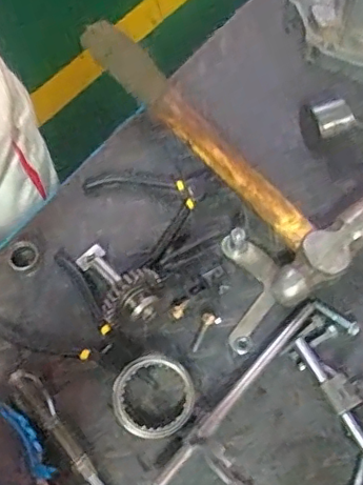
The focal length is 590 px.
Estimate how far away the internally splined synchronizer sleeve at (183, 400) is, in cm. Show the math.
Opposite edges: (154, 353), (154, 440)
True size ~ 7.8 cm
Size in pixels = 440 - 353 = 87 px
Distance = focal length * true size / size in pixels = 590 * 7.8 / 87 = 52.9 cm
